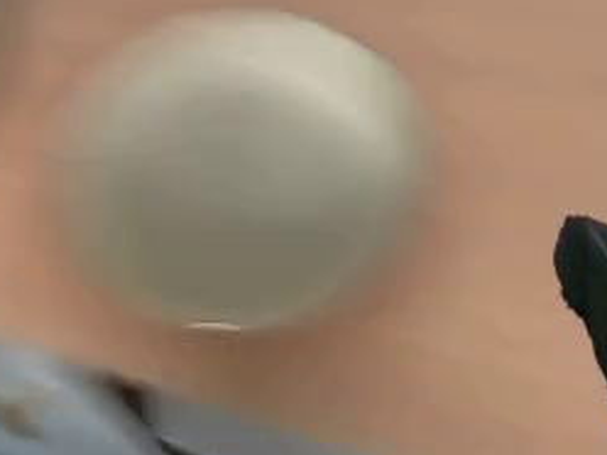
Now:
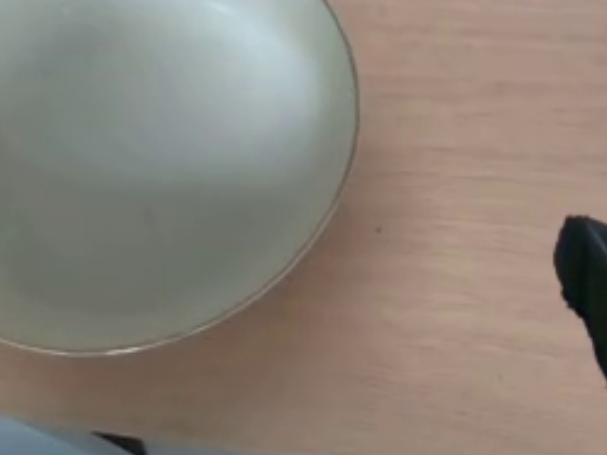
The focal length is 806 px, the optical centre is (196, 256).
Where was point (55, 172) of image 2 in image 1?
[186, 200]
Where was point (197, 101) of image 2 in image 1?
[305, 162]
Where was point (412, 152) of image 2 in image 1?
[471, 224]
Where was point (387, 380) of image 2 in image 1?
[423, 395]
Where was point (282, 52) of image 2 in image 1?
[378, 133]
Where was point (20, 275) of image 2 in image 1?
[149, 272]
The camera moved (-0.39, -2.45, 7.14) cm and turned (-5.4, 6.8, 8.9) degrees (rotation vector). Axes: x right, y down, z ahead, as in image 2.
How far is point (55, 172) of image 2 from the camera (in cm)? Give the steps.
Match in image 1: (186, 200)
Lens distortion: small
Corrected for the turn = (186, 200) rotated by (5.4, -6.8, -8.9) degrees = (75, 132)
Parallax in y = 132 − 172 = -40 px
Pixels from centre = 132 − 256 = -124 px
Depth = (focal length × move down − pixels from centre × move ahead) / parallax = (806 × (-2.45) − (-124) × 7.14) / (-40) = (-1974.7 − (-885.36)) / (-40) = -1089.34 / (-40) = 27.2 cm
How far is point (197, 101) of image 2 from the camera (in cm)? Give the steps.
Match in image 1: (305, 162)
Lens distortion: small
Corrected for the turn = (305, 162) rotated by (5.4, -6.8, -8.9) degrees = (188, 77)
Parallax in y = 77 − 101 = -24 px
Pixels from centre = 77 − 256 = -179 px
Depth = (focal length × move down − pixels from centre × move ahead) / parallax = (806 × (-2.45) − (-179) × 7.14) / (-24) = (-1974.7 − (-1278.06)) / (-24) = -696.64 / (-24) = 29.0 cm
